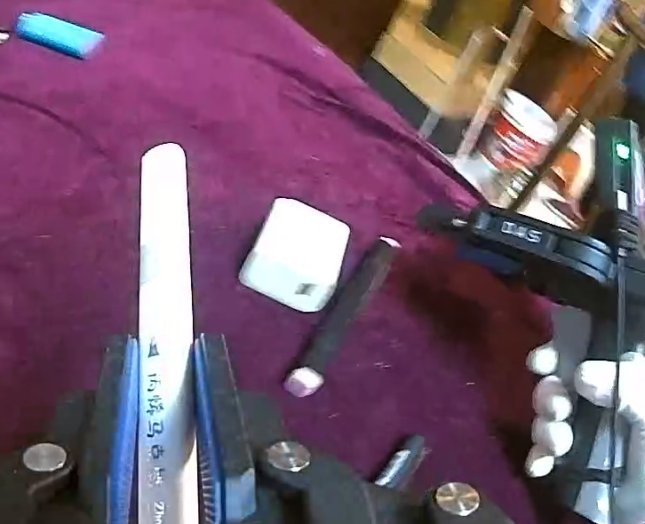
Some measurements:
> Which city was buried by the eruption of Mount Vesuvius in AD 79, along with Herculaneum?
Pompeii
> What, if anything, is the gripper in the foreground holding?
It is holding a long white marker between its jaws.
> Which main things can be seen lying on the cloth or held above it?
white marker, white block, dark pen, blue cylinder
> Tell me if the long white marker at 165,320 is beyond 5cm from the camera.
Yes.
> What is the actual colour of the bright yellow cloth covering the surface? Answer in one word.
Purple
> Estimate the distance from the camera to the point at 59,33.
38.8cm.
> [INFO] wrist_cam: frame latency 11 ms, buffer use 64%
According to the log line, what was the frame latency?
11 ms
